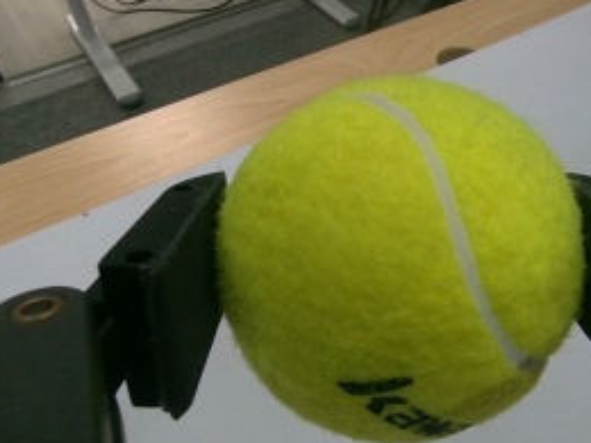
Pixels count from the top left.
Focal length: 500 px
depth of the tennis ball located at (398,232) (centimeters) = 5.9
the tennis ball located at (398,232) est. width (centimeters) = 5.4
